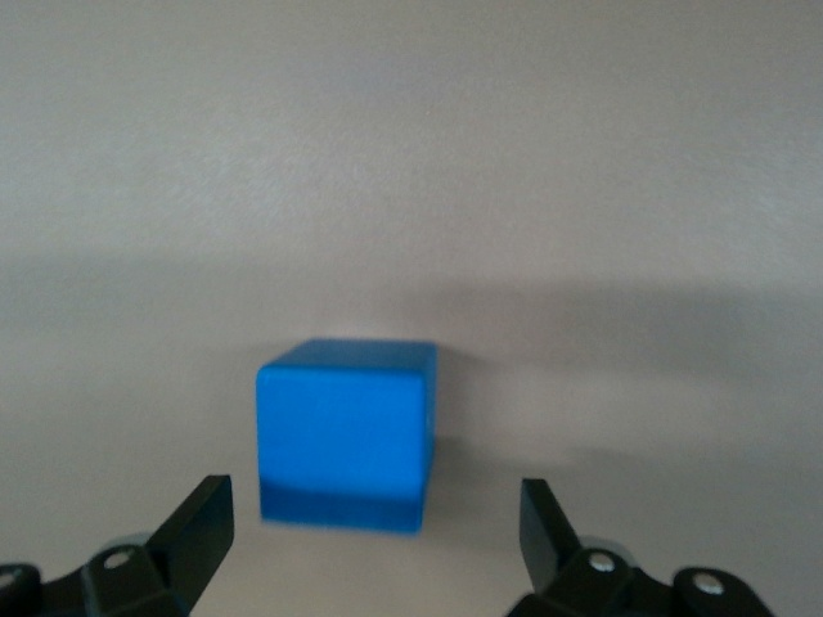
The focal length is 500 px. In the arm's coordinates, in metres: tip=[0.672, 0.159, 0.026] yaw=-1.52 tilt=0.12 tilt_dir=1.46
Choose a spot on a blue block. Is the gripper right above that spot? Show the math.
Blue block: pixel (343, 432)
Where the gripper would land: (382, 491)
Error right in the image ≈ -0.006 m
Error up in the image ≈ 0.027 m
Image right, in the arm's axes = (cos(yaw), sin(yaw)) = (cos(-1.52), sin(-1.52)) = (0.051, -0.999)
Image up, in the arm's axes = (-sin(yaw), cos(yaw)) = (0.999, 0.051)
Move = error right × image right + error up × image up = -0.006 × (0.051, -0.999) + 0.027 × (0.999, 0.051) = (0.027, 0.007) m
Goal = tip + move = (0.672, 0.159) + (0.027, 0.007) = (0.699, 0.166) m
Length of the move = √(0.027² + 0.007²) = 0.028 m
Lined up (within 0.02 m)? 0.028 ≥ 0.02, so no
